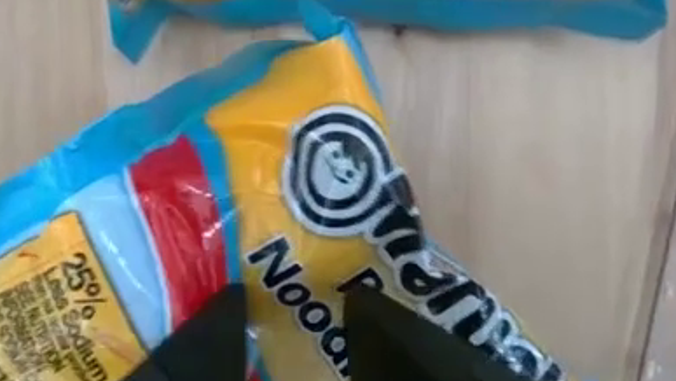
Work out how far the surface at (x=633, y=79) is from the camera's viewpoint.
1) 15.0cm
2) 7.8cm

1)

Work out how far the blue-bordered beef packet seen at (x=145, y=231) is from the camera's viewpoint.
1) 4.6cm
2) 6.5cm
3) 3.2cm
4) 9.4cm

4)

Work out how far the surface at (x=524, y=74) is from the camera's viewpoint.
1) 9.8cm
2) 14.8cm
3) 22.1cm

2)

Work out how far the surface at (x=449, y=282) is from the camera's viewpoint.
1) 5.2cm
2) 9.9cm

2)

